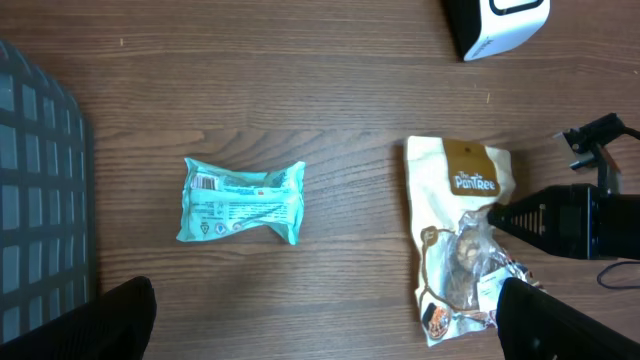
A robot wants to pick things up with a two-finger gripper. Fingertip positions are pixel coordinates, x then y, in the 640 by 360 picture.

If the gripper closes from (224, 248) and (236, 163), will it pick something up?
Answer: Yes

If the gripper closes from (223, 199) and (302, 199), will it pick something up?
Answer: No

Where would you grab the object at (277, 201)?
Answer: [[256, 238], [270, 161]]

